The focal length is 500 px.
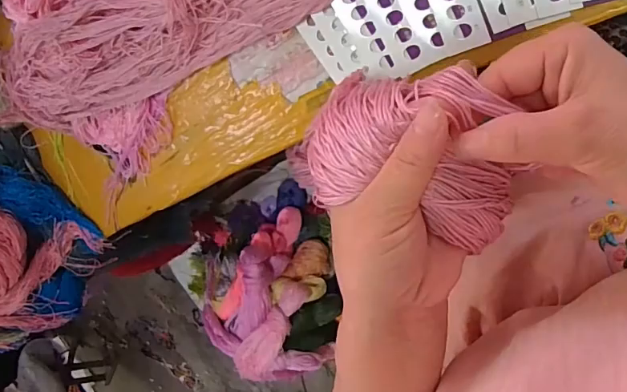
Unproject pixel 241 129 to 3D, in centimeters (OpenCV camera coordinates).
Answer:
(-6.2, -5.4, 41.9)

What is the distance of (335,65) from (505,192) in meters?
0.177

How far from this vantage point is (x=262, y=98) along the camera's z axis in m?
0.398

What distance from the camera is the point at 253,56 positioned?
391 millimetres

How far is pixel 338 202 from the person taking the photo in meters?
0.230

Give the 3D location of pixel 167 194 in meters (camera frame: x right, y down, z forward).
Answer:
(-0.150, 0.000, 0.492)

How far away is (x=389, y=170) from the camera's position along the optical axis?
206mm

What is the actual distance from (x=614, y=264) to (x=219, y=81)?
336 mm

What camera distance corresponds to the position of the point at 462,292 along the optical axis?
1.047 ft

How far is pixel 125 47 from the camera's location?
1.273 ft

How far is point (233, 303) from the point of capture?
100.2 centimetres

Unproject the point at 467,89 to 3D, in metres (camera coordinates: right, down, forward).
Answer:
(0.063, -0.045, 0.197)

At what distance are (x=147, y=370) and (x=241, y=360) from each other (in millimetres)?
944

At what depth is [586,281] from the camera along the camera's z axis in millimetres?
264

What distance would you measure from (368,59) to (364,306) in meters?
0.189

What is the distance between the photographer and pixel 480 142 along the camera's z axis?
19.2 cm
